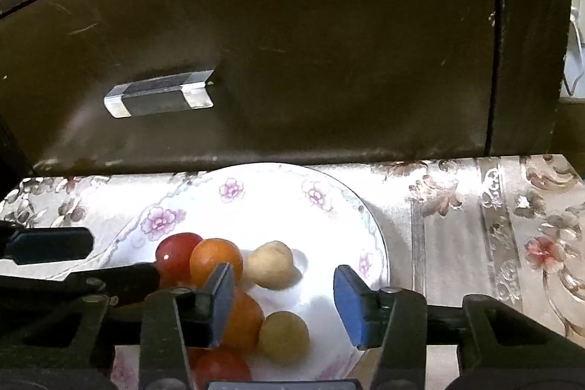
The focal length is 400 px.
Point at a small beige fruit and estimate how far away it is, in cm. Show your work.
Location: (284, 334)
Endpoints: (259, 334), (309, 341)
Apparent span = sqrt((309 - 259)^2 + (341 - 334)^2) = 50 px
Actual span ≈ 2.4 cm
Depth = focal length * actual span / apparent span = 400 * 2.4 / 50 = 19.2 cm
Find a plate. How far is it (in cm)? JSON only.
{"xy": [254, 204], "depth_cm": 26.3}
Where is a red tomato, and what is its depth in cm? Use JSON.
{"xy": [175, 250], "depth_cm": 23.1}
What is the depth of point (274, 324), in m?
0.18
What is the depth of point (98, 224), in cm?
30.6
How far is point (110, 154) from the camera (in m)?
0.33
